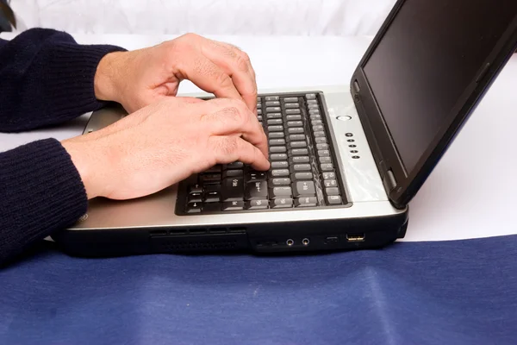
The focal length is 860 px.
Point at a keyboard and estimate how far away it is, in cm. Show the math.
Position in the image: (286, 172)
Edge pixels: (177, 213), (351, 139)
Size in the image = √((351 - 177)² + (213 - 139)²) = 189 px
Physical size ≈ 14.4 cm
Depth = focal length × physical size / size in the image = 860 × 14.4 / 189 = 65.5 cm
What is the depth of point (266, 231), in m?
0.602
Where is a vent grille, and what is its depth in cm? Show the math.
Position in the image: (196, 244)
Edge pixels: (158, 245), (236, 244)
Size in the image = √((236 - 158)² + (245 - 244)²) = 78 px
Physical size ≈ 5.6 cm
Depth = focal length × physical size / size in the image = 860 × 5.6 / 78 = 61.7 cm
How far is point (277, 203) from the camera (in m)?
0.614
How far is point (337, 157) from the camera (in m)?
0.668
